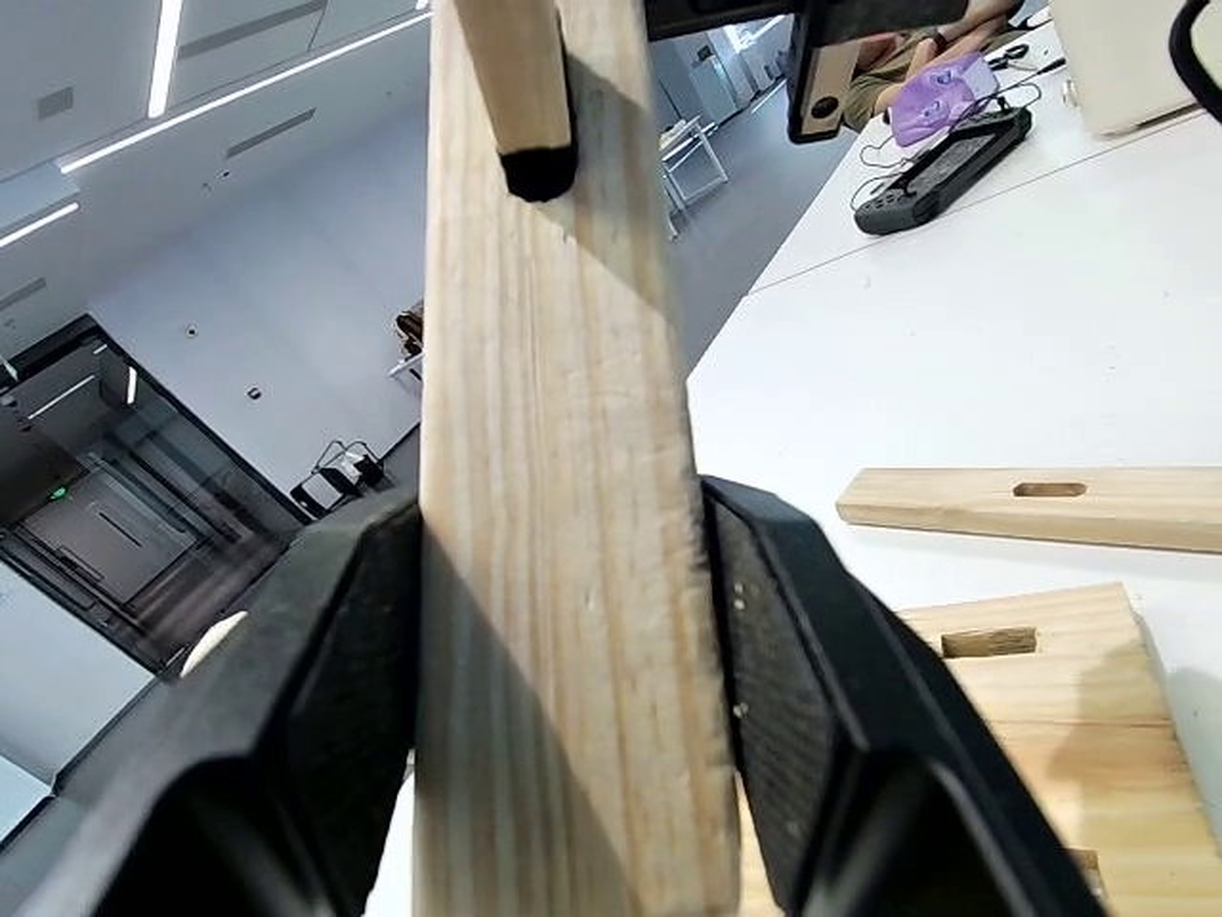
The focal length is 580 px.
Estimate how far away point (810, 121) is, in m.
0.182
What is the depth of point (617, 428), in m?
0.087
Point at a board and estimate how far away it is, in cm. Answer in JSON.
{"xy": [1138, 507], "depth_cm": 20.5}
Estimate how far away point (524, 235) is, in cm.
9.6
